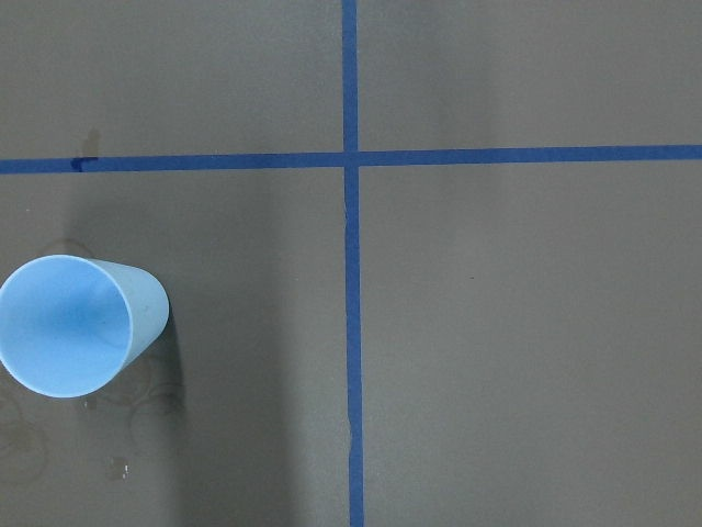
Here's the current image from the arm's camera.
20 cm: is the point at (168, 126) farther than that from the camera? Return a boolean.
true
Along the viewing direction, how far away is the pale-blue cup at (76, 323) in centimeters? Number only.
34.0
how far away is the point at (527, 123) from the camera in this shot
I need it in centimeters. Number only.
34.6
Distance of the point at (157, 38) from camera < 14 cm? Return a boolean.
false
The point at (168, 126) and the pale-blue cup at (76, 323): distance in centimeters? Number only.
14.7
